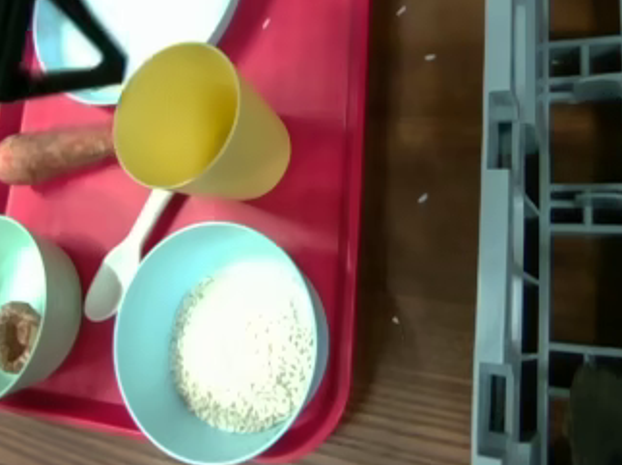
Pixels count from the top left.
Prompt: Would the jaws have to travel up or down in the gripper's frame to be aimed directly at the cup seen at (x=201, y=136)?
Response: down

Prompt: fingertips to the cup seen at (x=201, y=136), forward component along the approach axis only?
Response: approximately 0.260 metres

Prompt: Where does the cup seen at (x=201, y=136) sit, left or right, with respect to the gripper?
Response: left

